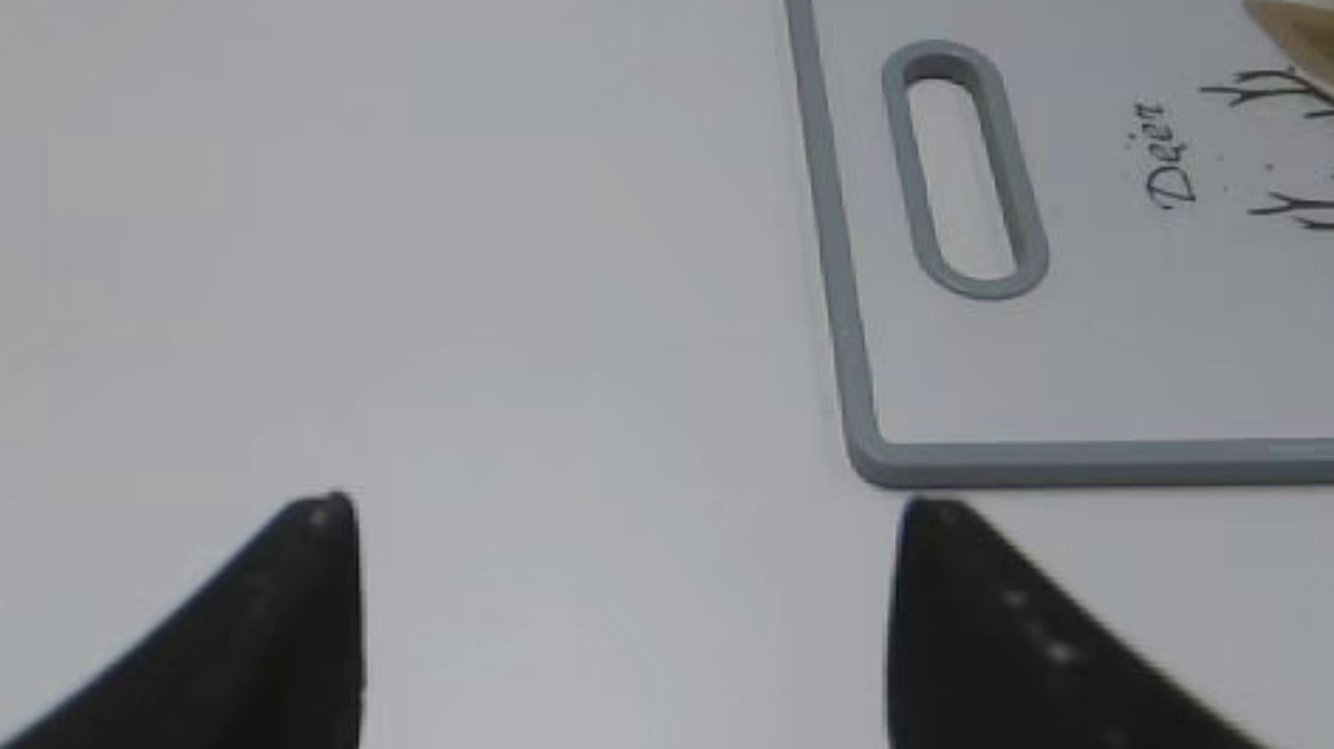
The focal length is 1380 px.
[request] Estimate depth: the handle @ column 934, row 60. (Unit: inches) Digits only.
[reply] 18.7
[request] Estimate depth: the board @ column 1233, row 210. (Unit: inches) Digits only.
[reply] 16.8
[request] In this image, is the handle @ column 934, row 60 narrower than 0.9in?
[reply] no
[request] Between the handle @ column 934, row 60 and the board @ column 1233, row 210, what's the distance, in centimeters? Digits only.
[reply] 10.6
